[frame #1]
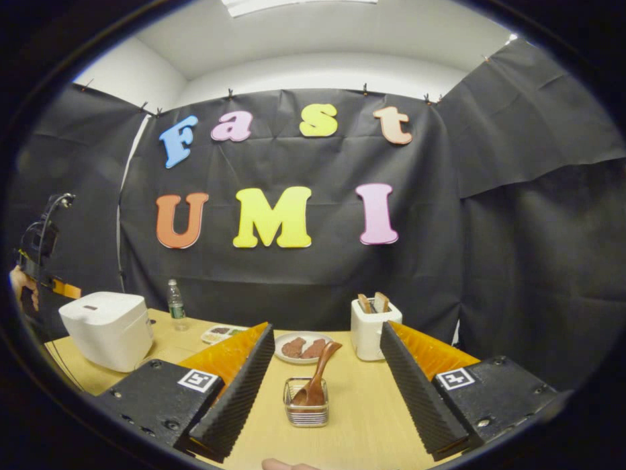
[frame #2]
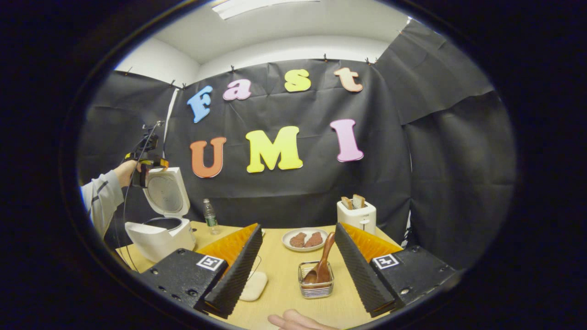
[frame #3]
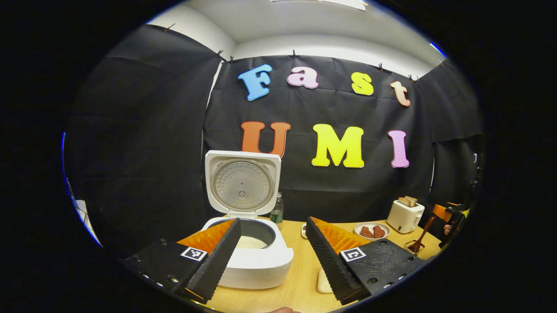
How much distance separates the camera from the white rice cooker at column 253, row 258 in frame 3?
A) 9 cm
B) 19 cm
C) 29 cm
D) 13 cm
B

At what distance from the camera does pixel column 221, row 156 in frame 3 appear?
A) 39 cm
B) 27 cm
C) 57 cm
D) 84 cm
A

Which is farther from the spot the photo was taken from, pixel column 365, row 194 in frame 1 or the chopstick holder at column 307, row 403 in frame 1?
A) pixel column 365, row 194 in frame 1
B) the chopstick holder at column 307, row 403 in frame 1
A

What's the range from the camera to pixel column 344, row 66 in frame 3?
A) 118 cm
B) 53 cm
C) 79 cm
C

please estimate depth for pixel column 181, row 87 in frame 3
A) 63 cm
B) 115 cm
A

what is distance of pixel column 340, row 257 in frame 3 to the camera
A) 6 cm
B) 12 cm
A

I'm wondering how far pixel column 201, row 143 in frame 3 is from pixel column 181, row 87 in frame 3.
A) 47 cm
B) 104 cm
A

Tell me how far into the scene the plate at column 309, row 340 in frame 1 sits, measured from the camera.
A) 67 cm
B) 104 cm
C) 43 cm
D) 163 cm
A

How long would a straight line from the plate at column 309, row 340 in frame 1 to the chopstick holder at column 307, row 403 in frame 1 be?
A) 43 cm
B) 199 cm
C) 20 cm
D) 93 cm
A

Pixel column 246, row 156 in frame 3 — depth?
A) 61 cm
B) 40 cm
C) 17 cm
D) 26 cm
B

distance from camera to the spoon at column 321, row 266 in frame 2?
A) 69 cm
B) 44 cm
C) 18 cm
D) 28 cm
D

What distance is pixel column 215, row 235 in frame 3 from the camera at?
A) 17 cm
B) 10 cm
B

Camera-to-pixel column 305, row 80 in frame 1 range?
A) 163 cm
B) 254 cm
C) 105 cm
C

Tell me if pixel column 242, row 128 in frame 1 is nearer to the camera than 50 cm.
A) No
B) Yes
A

